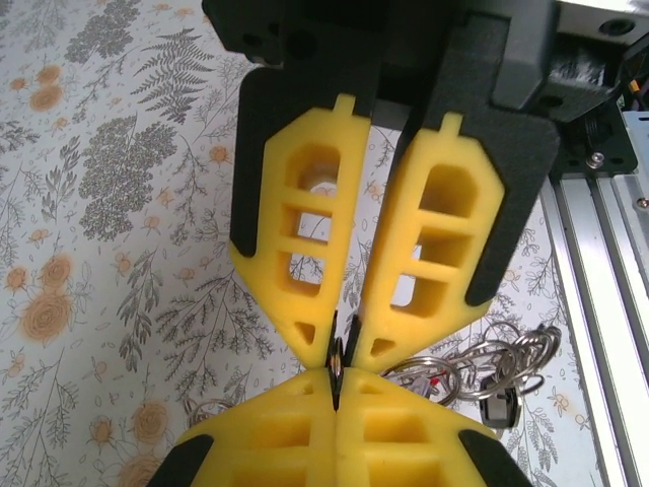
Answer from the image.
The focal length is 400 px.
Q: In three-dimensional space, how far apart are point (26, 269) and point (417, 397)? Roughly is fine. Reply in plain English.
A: 42 centimetres
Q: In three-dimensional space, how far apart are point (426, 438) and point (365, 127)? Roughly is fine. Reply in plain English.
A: 6 centimetres
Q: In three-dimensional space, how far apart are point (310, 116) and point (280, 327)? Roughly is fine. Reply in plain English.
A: 5 centimetres
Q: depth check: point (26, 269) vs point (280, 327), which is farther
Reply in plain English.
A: Point (26, 269) is farther.
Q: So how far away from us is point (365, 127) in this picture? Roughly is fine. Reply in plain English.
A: 8 centimetres or so.
